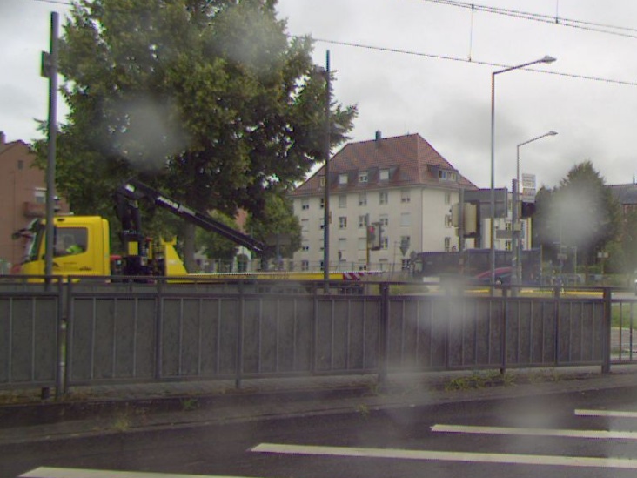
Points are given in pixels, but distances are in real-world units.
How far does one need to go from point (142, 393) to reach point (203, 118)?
2384 centimetres

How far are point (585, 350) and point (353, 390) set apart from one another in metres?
2.93

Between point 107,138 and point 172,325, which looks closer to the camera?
point 172,325

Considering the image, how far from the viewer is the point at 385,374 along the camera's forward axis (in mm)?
8288

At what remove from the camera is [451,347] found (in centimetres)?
862

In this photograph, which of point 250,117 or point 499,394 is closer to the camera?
point 499,394

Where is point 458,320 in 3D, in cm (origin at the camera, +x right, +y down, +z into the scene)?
(143, 80, 864)

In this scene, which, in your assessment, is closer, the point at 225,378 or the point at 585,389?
the point at 225,378

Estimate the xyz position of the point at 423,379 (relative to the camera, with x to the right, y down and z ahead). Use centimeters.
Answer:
(104, 132, 833)

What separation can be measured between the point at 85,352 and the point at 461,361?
11.8 ft

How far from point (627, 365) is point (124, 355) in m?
5.61

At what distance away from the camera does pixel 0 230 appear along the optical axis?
83.3 m

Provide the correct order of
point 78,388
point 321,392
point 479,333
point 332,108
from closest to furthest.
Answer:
point 78,388 < point 321,392 < point 479,333 < point 332,108

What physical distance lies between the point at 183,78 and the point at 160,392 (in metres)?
21.7

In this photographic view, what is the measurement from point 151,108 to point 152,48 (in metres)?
2.50

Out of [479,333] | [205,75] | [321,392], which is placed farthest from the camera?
[205,75]

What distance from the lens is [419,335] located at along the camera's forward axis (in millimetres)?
8555

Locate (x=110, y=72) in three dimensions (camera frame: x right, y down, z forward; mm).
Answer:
(-6670, -5238, 29748)

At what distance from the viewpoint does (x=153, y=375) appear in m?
7.52

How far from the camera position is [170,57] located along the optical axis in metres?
29.9

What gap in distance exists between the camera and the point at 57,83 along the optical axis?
33.5 meters

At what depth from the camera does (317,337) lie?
8.14 meters

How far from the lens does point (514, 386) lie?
8598 millimetres
